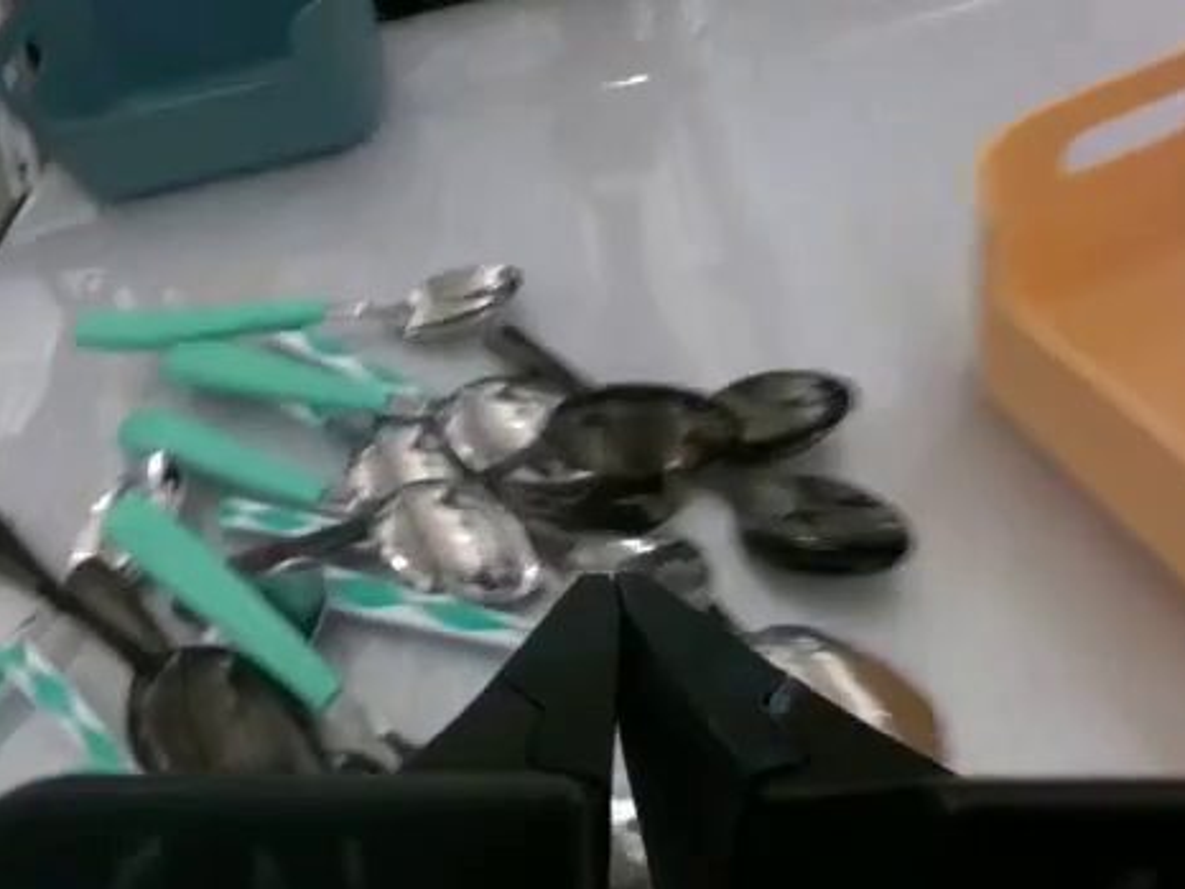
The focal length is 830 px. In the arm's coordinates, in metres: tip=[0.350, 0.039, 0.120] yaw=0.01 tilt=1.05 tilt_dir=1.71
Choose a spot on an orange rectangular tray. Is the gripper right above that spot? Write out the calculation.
Orange rectangular tray: at (1163, 250)
Spot straight below the gripper: (688, 849)
Error right in the picture ≈ 0.180 m
Error up in the picture ≈ 0.173 m
Picture right, in the arm's axes = (cos(yaw), sin(yaw)) = (cos(0.01), sin(0.01)) = (1.000, 0.010)
Picture up, in the arm's axes = (-sin(yaw), cos(yaw)) = (-0.010, 1.000)
Move = error right * picture right + error up * picture up = 0.180 * (1.000, 0.010) + 0.173 * (-0.010, 1.000) = (0.178, 0.175) m
Target = tip + move = (0.350, 0.039) + (0.178, 0.175) = (0.528, 0.214) m
Length of the move = sqrt(0.178^2 + 0.175^2) = 0.250 m
Lined up (within 0.02 m)? 0.250 >= 0.02, so no
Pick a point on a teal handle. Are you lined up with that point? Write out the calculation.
Teal handle: at (154, 538)
Spot straight below the gripper: (688, 849)
Error right in the picture ≈ -0.166 m
Error up in the picture ≈ 0.101 m
Picture right, in the arm's axes = (cos(yaw), sin(yaw)) = (cos(0.01), sin(0.01)) = (1.000, 0.010)
Picture up, in the arm's axes = (-sin(yaw), cos(yaw)) = (-0.010, 1.000)
Move = error right * picture right + error up * picture up = -0.166 * (1.000, 0.010) + 0.101 * (-0.010, 1.000) = (-0.167, 0.099) m
Target = tip + move = (0.350, 0.039) + (-0.167, 0.099) = (0.183, 0.138) m
Length of the move = sqrt((-0.167)^2 + 0.099^2) = 0.194 m
Lined up (within 0.02 m)? 0.194 >= 0.02, so no
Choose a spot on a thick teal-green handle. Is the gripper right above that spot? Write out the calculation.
Thick teal-green handle: at (108, 329)
Spot straight below the gripper: (688, 849)
Error right in the picture ≈ -0.219 m
Error up in the picture ≈ 0.210 m
Picture right, in the arm's axes = (cos(yaw), sin(yaw)) = (cos(0.01), sin(0.01)) = (1.000, 0.010)
Picture up, in the arm's axes = (-sin(yaw), cos(yaw)) = (-0.010, 1.000)
Move = error right * picture right + error up * picture up = -0.219 * (1.000, 0.010) + 0.210 * (-0.010, 1.000) = (-0.221, 0.208) m
Target = tip + move = (0.350, 0.039) + (-0.221, 0.208) = (0.129, 0.247) m
Length of the move = sqrt((-0.221)^2 + 0.208^2) = 0.303 m
Lined up (within 0.02 m)? 0.303 >= 0.02, so no
